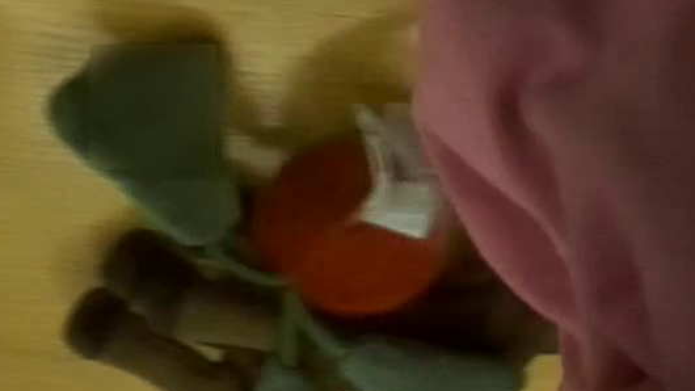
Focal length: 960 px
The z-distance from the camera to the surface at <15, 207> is 0.463 m.
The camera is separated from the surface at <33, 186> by 0.454 m.
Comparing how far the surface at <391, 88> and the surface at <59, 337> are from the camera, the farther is the surface at <59, 337>.
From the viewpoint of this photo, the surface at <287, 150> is 0.431 m away.
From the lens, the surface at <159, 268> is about 0.445 m away.
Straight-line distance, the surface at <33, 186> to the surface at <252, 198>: 0.094 m.
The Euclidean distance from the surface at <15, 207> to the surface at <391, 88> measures 0.180 m.
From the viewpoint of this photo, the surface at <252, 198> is 0.439 m away.
